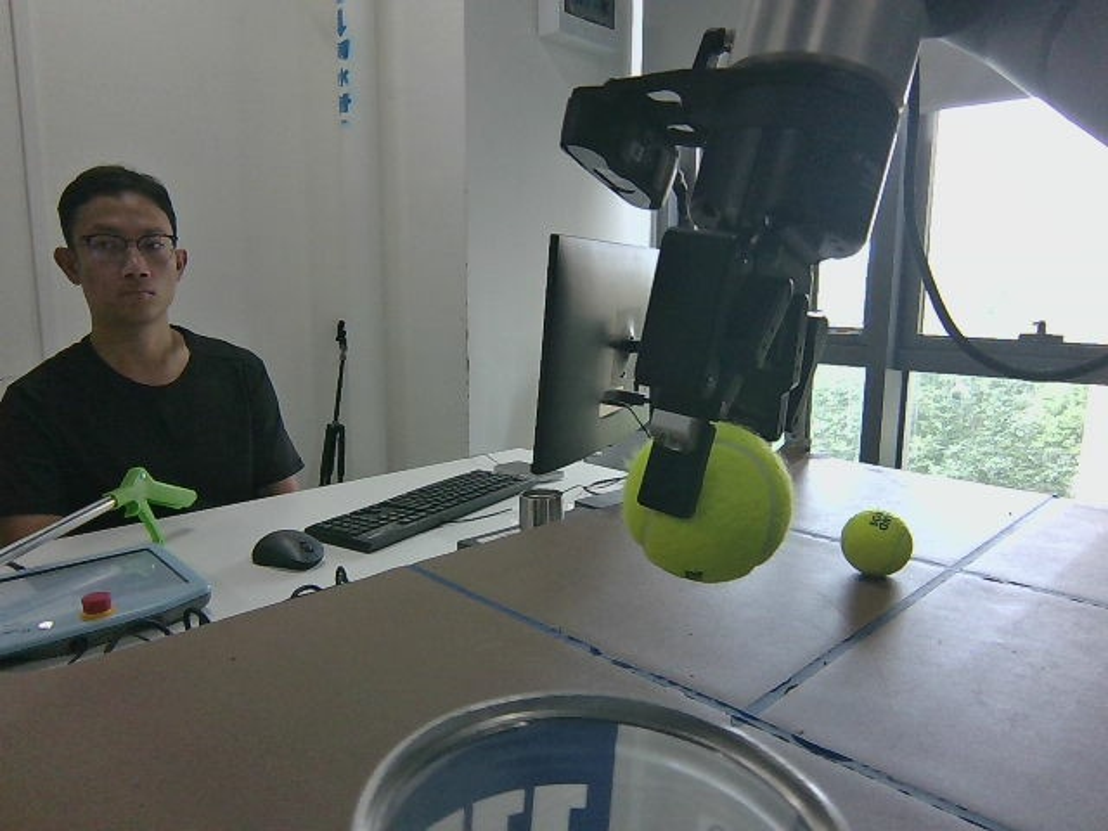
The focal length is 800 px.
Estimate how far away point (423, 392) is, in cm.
262.9
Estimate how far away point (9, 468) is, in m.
1.240
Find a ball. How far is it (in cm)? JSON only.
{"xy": [736, 527], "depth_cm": 30.9}
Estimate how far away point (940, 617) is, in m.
0.711
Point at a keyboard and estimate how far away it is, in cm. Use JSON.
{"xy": [374, 527], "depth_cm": 123.2}
